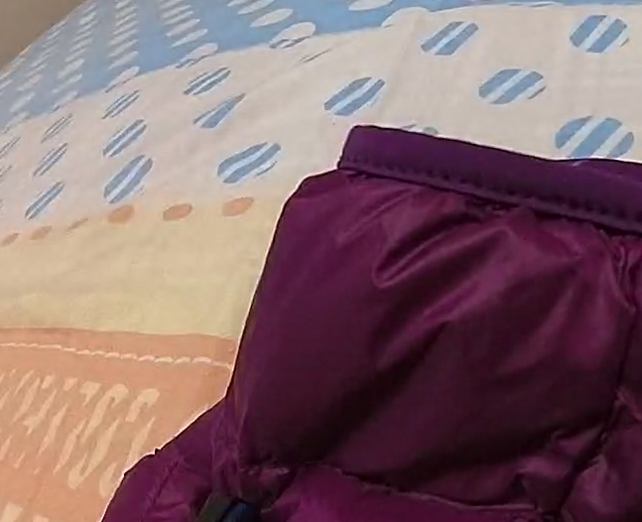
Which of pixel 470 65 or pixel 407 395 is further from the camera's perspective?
pixel 470 65

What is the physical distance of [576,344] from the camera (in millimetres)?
83

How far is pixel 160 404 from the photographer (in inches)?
7.39

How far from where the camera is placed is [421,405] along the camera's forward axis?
0.089 metres

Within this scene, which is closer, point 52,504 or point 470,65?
point 52,504

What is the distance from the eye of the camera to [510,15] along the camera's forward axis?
0.303 meters

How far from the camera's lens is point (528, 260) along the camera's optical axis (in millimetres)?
85

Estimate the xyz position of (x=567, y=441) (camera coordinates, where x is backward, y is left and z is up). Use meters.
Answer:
(-0.084, -0.036, -0.027)

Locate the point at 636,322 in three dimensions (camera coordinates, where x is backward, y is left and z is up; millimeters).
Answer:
(-81, -46, -9)

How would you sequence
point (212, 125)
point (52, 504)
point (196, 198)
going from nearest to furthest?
point (52, 504), point (196, 198), point (212, 125)

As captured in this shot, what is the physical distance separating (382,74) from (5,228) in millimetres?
238

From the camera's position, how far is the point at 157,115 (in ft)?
1.161

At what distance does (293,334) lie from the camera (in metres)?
0.095

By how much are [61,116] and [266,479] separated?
43.0 cm

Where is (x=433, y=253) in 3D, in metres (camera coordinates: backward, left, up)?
(-0.089, -0.016, 0.001)

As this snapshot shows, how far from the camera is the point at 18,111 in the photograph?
20.76 inches

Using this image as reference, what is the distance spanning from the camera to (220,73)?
36.4 cm

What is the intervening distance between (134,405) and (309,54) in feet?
0.740

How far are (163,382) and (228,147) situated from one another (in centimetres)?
13.0

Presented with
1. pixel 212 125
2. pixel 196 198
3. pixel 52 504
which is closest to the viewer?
pixel 52 504

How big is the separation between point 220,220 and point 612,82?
0.169 metres

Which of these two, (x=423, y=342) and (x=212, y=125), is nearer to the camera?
(x=423, y=342)

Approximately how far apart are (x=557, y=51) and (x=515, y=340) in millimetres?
221
